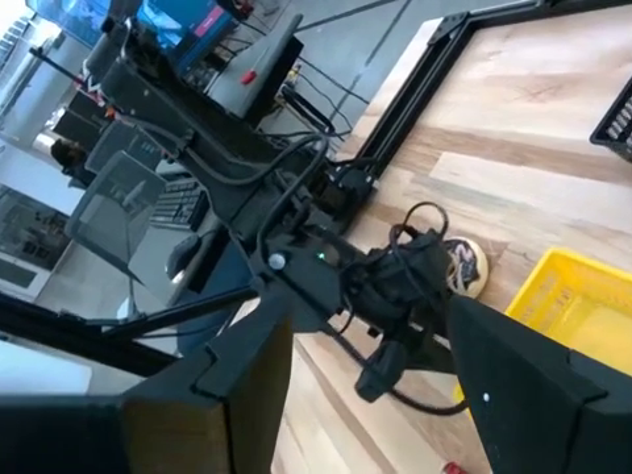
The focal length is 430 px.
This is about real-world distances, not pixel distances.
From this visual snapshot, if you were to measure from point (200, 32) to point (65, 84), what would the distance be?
3.79 m

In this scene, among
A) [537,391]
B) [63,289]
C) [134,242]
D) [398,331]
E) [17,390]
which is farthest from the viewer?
[63,289]

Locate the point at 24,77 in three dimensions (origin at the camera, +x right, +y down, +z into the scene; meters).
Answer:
(-2.568, -1.412, 3.847)

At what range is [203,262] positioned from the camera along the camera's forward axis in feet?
3.22

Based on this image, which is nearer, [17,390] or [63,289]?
[17,390]

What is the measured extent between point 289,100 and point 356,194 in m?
1.03

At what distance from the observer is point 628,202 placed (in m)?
0.38

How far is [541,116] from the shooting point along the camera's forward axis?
0.51 metres

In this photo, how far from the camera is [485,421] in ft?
0.28

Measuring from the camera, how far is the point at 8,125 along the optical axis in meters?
3.87

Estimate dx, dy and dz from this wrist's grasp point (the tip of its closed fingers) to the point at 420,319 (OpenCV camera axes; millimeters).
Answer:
(71, 48, 237)

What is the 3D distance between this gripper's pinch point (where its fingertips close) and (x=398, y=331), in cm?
24.6

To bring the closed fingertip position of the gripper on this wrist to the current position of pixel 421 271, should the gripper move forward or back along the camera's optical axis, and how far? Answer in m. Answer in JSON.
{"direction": "forward", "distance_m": 0.227}

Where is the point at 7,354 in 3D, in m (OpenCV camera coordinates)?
(-2.404, 0.920, 3.397)

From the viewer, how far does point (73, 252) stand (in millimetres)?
4226

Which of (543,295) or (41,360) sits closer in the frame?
(543,295)

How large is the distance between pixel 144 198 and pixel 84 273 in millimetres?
2989

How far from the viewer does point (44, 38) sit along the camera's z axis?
3855 millimetres

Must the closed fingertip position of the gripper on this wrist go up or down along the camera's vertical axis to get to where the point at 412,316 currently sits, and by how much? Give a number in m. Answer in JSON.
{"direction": "down", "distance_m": 0.045}

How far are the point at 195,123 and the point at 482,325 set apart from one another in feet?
1.19

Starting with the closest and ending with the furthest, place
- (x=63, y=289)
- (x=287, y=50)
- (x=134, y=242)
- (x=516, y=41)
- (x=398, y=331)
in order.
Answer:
(x=398, y=331)
(x=516, y=41)
(x=287, y=50)
(x=134, y=242)
(x=63, y=289)

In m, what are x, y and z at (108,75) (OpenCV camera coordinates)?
(-0.190, -0.148, 0.398)

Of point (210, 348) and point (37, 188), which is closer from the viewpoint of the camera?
point (210, 348)

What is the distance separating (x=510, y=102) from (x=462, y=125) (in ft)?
0.24

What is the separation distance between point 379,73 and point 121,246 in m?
1.95

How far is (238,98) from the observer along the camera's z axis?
1.07 meters

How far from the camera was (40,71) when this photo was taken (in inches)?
152.97
